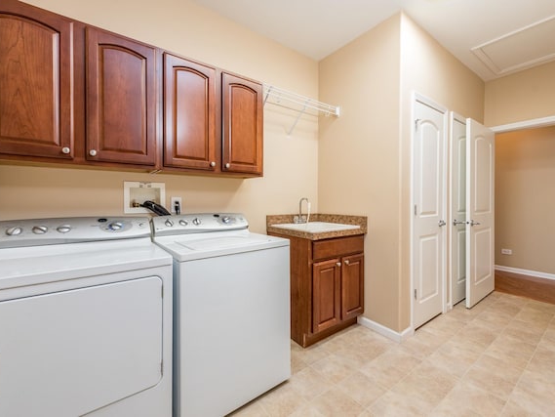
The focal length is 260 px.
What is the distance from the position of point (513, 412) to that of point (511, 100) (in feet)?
11.2

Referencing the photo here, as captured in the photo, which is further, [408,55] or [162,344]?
[408,55]

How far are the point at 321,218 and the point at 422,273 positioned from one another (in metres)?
1.08

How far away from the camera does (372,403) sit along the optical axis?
147 cm

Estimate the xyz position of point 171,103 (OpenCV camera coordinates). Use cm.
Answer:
(-65, -65, 160)

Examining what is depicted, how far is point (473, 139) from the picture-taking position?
2.72 meters

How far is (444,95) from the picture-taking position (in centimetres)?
261

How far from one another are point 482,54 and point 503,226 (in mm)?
2739

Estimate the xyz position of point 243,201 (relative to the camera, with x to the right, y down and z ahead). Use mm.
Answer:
(-301, -60, 2293)

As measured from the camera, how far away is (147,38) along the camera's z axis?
1.82 metres

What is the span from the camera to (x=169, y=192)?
192cm

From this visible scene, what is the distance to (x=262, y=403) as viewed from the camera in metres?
1.49

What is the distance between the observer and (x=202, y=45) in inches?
81.1

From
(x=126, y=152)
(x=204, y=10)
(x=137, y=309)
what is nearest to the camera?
(x=137, y=309)

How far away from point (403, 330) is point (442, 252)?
37.3 inches

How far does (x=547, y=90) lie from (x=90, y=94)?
4382 mm

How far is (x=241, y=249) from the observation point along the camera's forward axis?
1.44 m

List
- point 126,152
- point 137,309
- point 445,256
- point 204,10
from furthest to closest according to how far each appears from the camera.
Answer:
point 445,256 → point 204,10 → point 126,152 → point 137,309

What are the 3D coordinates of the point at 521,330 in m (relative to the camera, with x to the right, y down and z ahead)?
(2.13, 1.07, 2.22)

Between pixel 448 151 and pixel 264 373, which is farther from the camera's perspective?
pixel 448 151

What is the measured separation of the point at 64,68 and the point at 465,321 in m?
3.52

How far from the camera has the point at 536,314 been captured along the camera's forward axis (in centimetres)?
252

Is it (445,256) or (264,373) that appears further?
(445,256)
